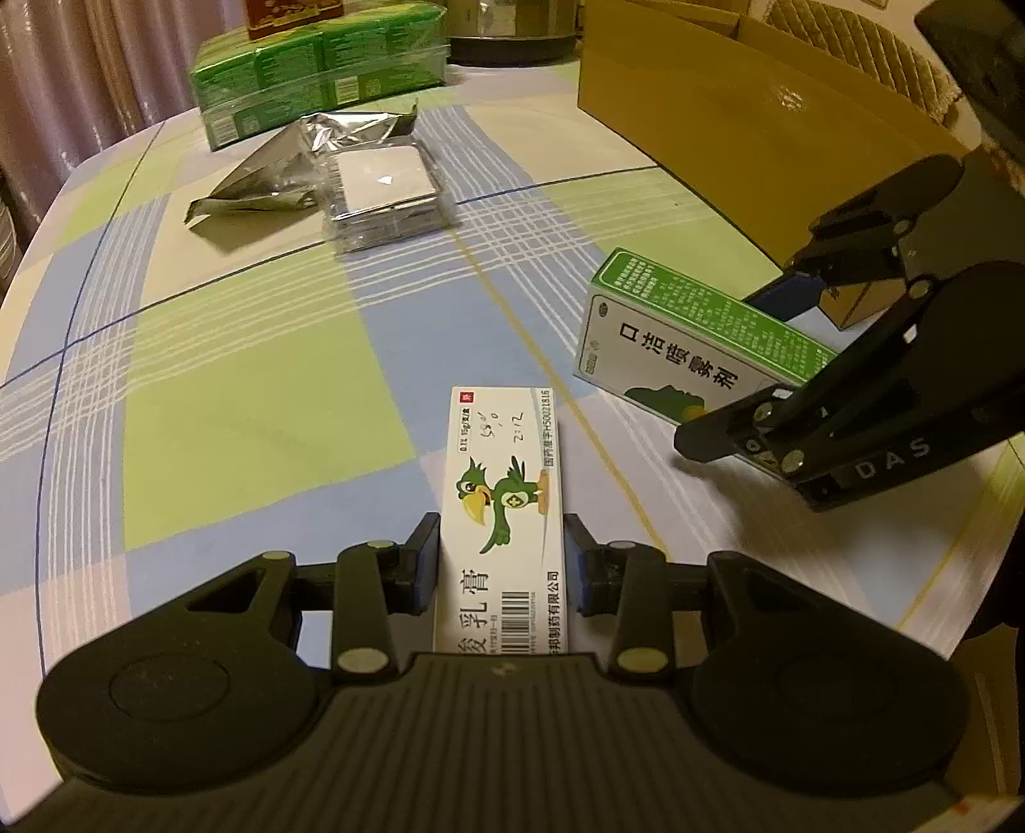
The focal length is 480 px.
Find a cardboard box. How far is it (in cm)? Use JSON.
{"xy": [500, 597], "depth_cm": 13.3}
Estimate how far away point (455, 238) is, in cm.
27.4
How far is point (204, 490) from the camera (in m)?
0.178
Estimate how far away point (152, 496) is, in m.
0.174
